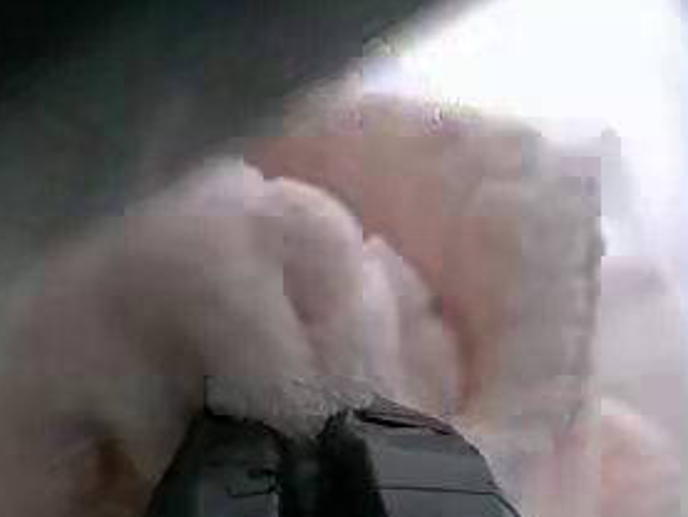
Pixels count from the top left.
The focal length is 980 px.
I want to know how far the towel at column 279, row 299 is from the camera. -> Around 8.5 centimetres.
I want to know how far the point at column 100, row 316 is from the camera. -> Around 8.3 centimetres.
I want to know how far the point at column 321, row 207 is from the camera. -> Around 9.2 centimetres.
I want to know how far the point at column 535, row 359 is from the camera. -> Around 10.4 centimetres.
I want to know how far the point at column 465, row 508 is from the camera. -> Around 6.9 centimetres.
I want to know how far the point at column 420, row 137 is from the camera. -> Around 11.4 centimetres.
